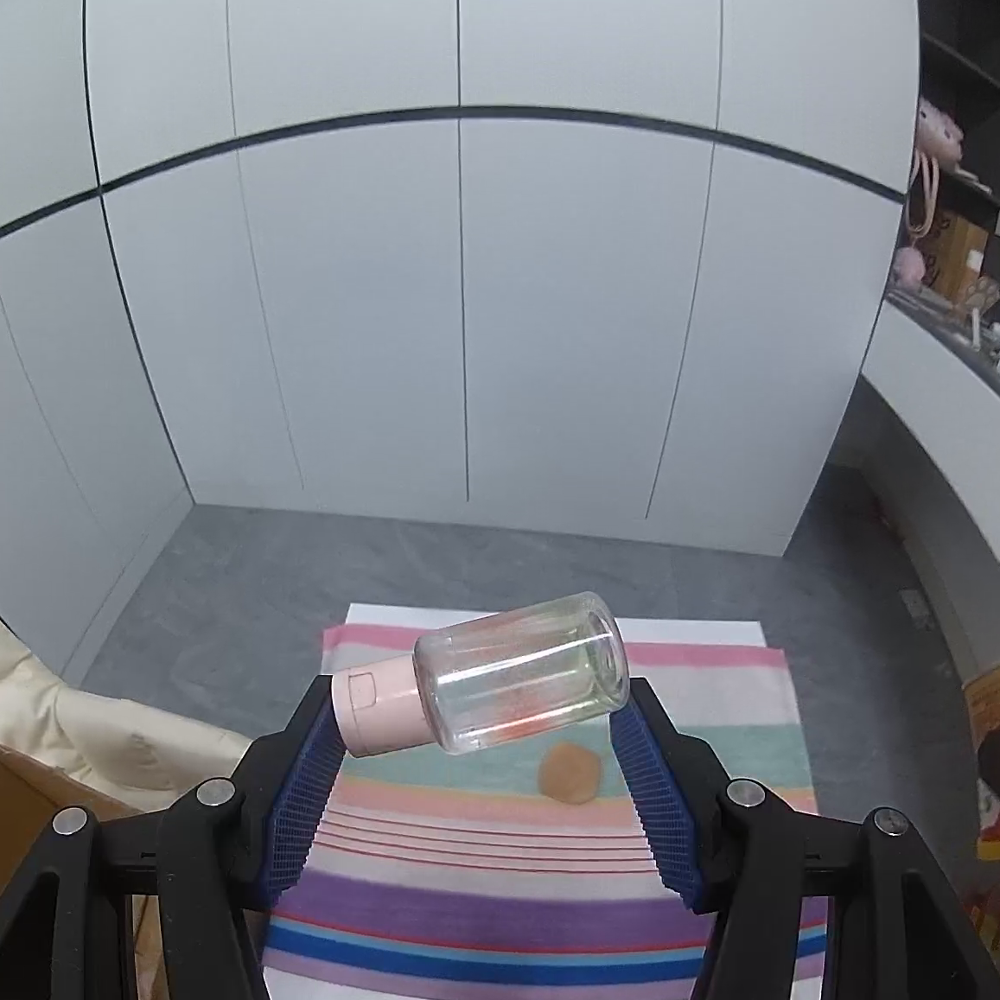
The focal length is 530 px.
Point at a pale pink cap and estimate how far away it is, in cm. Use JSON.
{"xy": [377, 704], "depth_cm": 10.1}
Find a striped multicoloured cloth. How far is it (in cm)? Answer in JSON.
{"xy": [449, 884], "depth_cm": 43.2}
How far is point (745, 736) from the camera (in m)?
0.530
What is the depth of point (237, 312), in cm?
106.9
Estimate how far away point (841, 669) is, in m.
1.085
